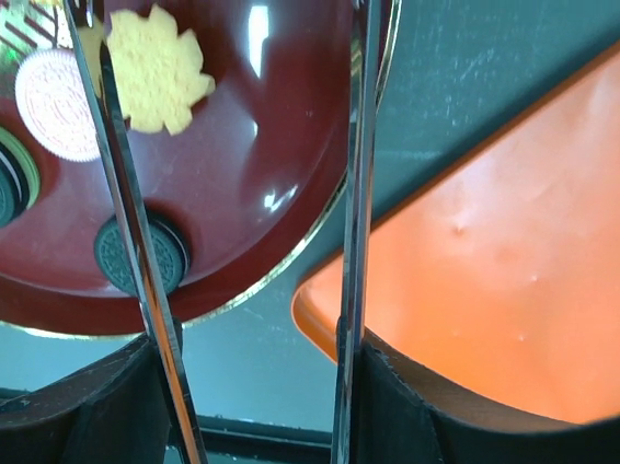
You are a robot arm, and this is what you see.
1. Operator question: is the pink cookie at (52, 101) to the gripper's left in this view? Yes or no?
yes
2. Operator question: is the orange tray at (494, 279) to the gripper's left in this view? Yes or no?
no
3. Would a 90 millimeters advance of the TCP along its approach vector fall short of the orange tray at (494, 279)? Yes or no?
no
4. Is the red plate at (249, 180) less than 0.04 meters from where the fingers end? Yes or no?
no
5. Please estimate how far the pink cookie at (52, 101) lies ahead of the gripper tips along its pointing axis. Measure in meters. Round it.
~0.08 meters
